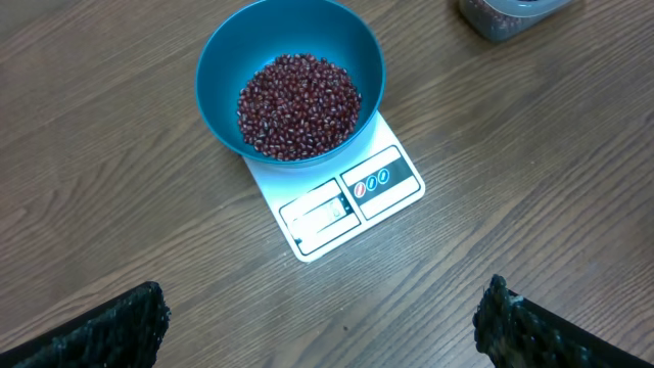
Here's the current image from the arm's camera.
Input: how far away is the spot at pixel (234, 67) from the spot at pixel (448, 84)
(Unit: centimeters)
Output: Looks like 24.3 cm.
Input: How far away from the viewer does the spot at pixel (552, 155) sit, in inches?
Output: 14.2 in, roughly.
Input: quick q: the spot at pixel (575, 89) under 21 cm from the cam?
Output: No.
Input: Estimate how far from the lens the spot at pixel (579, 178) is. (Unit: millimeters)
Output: It's about 353 mm away.
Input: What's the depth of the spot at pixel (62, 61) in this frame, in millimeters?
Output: It's about 429 mm away.
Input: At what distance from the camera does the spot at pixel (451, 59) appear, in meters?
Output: I'd estimate 0.399 m.
